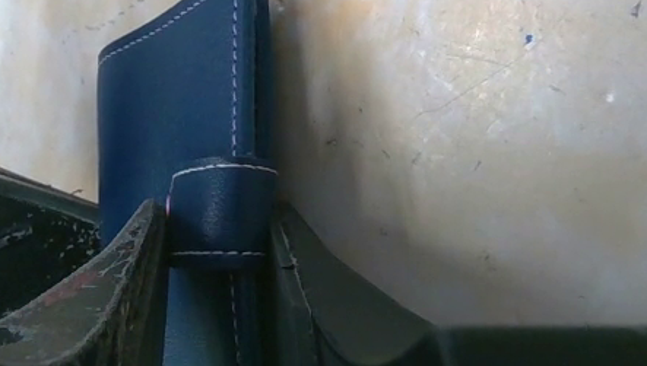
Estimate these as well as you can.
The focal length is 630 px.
What's the camera's distance to the spot at pixel (501, 165) (cm)? Number only.
Answer: 11.6
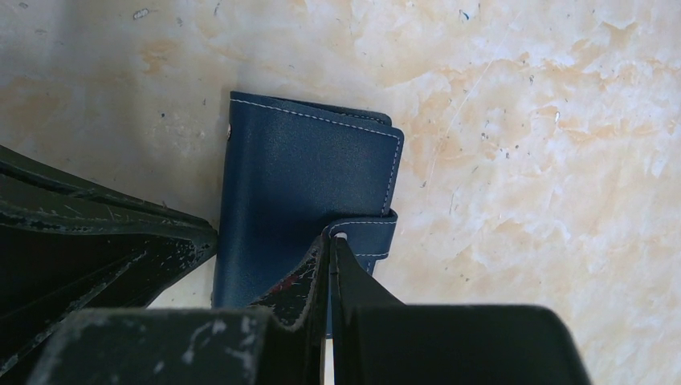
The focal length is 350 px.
What's the camera's distance to the spot at pixel (589, 135) (cm)? Number only.
Answer: 21.2
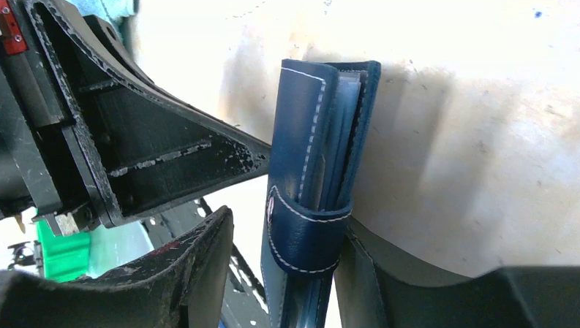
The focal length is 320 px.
What's the camera's distance to the spot at pixel (538, 141) (cm)? Number only.
Answer: 9.1
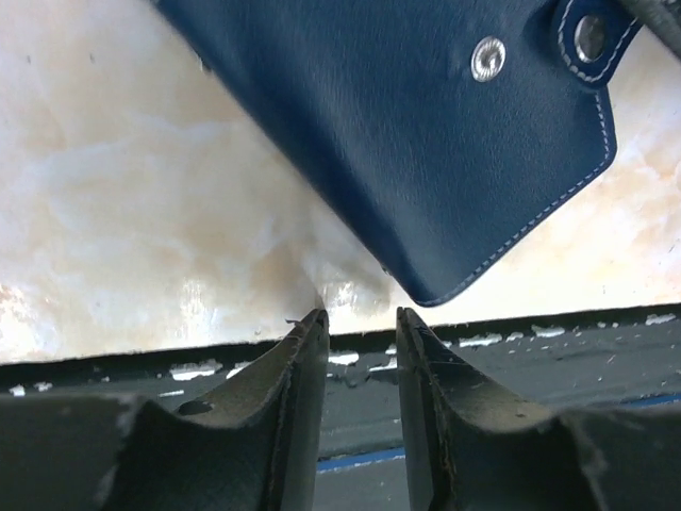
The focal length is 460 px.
What's the camera's distance to the spot at pixel (464, 34) (cm)? Number only.
Answer: 9.5
